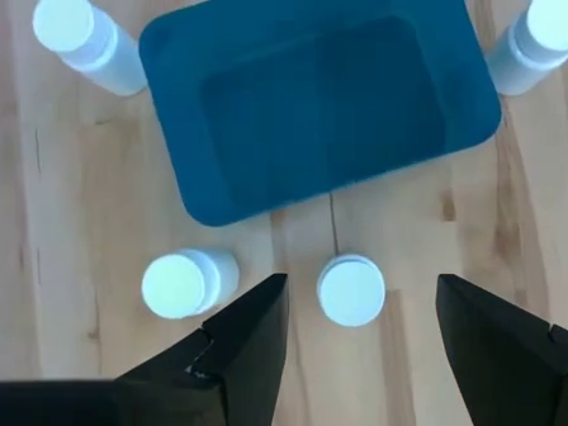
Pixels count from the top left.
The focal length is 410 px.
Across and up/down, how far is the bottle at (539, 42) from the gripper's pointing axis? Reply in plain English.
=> The gripper should go 10.4 cm right and 7.1 cm up.
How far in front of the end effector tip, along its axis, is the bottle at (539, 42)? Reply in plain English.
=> 15.2 cm from the fingertips.
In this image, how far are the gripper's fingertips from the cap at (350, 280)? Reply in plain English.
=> Distance is 11.5 cm.
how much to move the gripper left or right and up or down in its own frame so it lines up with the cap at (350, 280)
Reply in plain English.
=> Aligning the claw with the cap at (350, 280) in the tool frame takes 0.1 cm left and 5.0 cm down.
